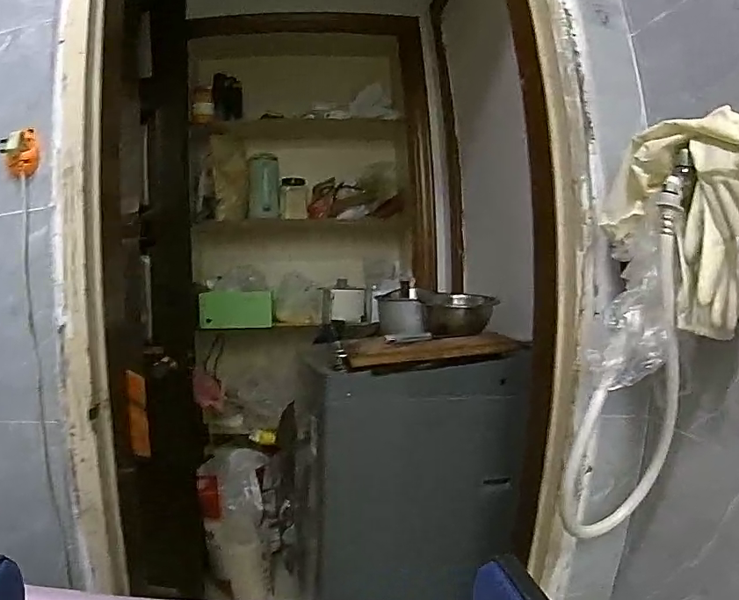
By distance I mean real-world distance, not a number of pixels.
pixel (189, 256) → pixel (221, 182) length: 50 centimetres
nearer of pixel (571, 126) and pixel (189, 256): pixel (571, 126)
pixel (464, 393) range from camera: 112 centimetres
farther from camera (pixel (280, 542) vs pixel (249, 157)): pixel (249, 157)
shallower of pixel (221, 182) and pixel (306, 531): pixel (306, 531)
